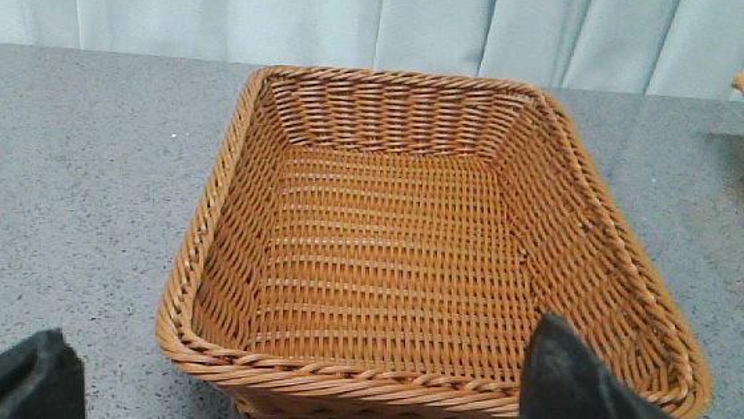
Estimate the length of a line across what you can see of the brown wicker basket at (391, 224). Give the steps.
Physical size ≈ 24.1 cm
Edges: (185, 238), (650, 265)
Apparent size = √((650 - 185)² + (265 - 238)²) = 466 px
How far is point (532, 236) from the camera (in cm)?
43.1
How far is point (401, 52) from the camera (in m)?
0.703
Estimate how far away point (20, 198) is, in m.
0.466
